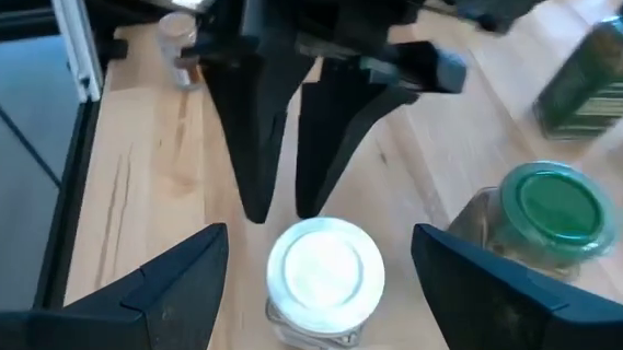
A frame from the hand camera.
What's the distance from the claw tips to the white cap near (324, 259)? Use cm.
3.0 cm.
Tell the distance of the fingers tips to the green-labelled jar near (541, 219). Use cm.
9.5 cm.
